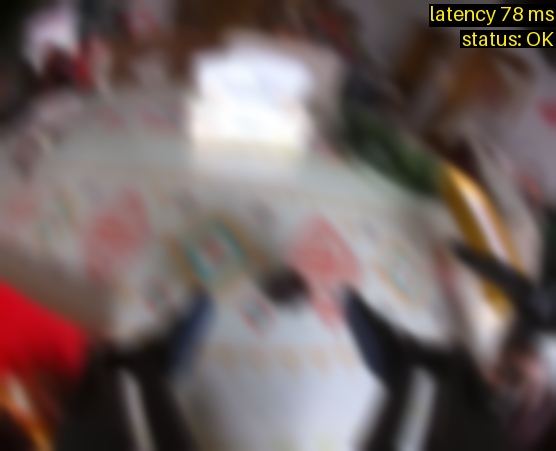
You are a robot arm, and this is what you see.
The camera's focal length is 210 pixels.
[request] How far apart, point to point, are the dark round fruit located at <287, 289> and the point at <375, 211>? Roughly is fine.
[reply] 164mm
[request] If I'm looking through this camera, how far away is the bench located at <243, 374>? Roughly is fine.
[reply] Roughly 114mm from the viewpoint.
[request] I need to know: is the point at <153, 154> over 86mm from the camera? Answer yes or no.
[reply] Yes
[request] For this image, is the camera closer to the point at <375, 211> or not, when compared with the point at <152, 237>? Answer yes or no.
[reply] No
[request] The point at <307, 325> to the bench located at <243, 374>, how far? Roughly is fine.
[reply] ~58mm
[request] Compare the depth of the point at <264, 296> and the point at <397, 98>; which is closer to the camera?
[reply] That's the point at <264, 296>.
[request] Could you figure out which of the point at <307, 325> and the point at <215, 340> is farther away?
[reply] the point at <307, 325>
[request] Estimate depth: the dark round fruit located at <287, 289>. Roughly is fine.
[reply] The camera is 132mm from the dark round fruit located at <287, 289>.
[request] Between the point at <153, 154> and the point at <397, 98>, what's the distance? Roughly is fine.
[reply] Looks like 3700mm.
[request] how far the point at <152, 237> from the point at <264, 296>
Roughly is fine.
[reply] The distance is about 101mm.
